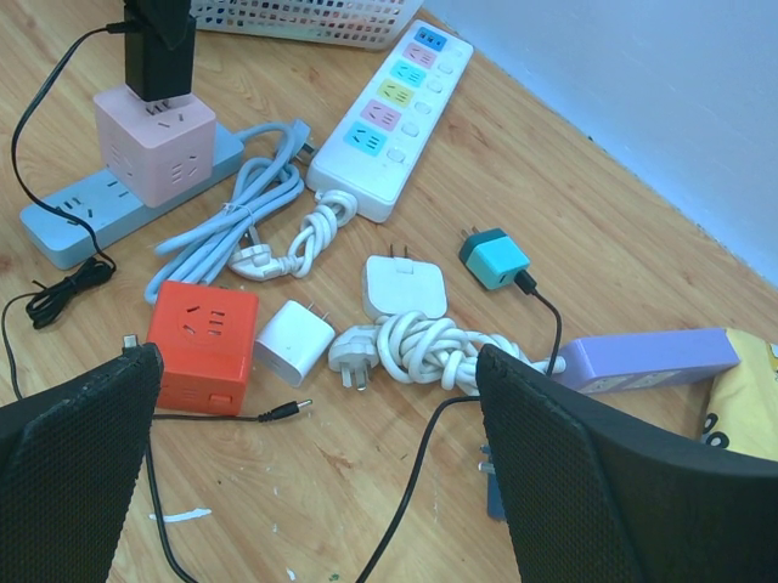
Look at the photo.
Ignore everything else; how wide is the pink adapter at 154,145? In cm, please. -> 7.5 centimeters, roughly.
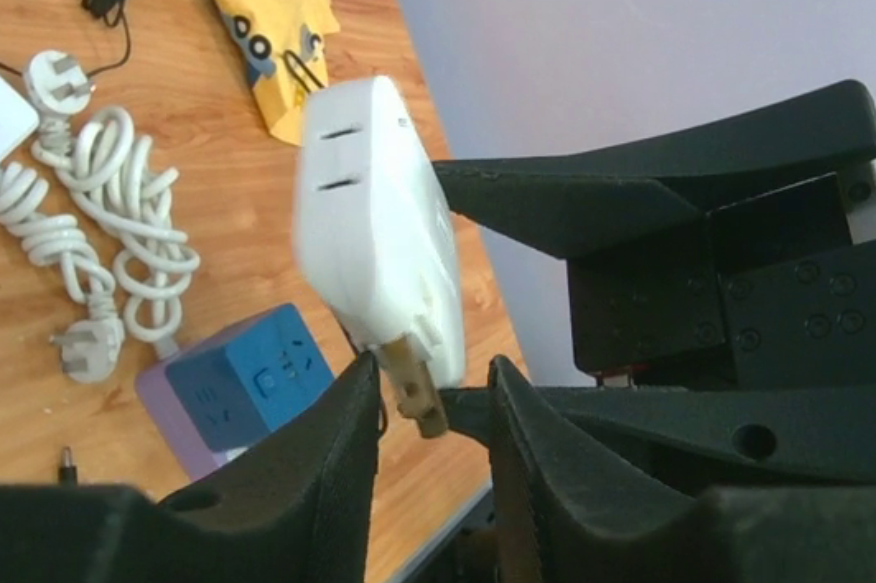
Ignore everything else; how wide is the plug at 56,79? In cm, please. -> 3.4 centimeters, roughly.
